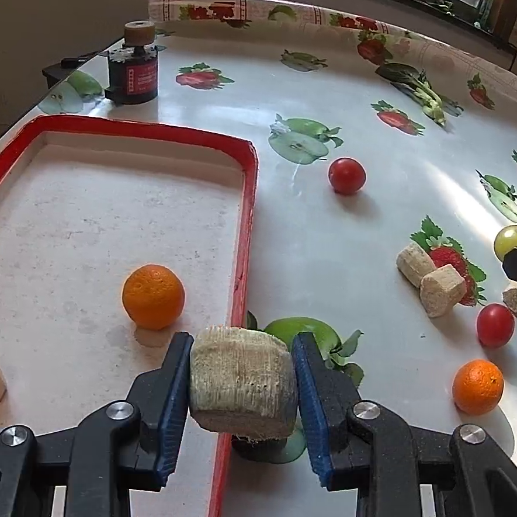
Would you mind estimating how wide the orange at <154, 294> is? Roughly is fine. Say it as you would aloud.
Three centimetres
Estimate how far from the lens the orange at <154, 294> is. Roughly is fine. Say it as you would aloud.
Eighteen centimetres
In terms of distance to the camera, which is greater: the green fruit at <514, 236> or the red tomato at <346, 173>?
The red tomato
